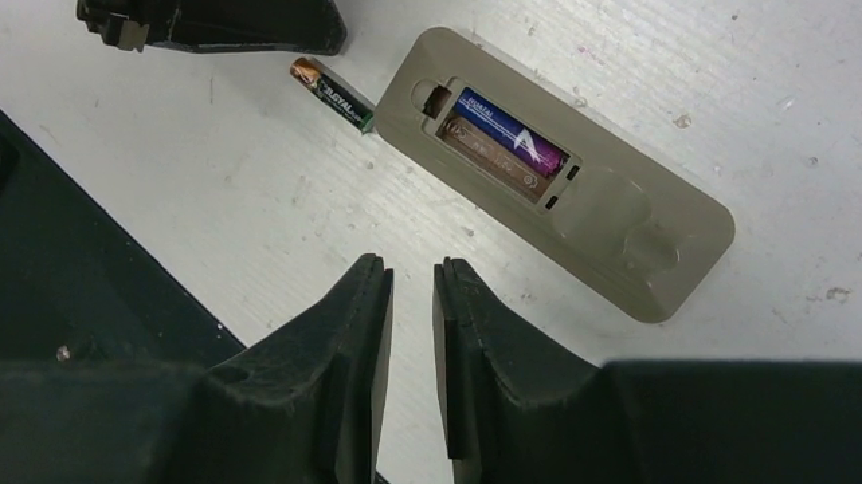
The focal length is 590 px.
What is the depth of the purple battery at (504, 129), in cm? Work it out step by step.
Actual size ≈ 4.4 cm
Opposite edges: (459, 97), (559, 168)
Size in the image = sqrt((559 - 459)^2 + (168 - 97)^2) = 123 px
Distance from the camera = focal length * actual size / size in the image = 590 * 4.4 / 123 = 21.1 cm
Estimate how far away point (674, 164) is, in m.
0.210
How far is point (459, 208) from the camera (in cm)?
23.6
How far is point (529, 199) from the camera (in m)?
0.207
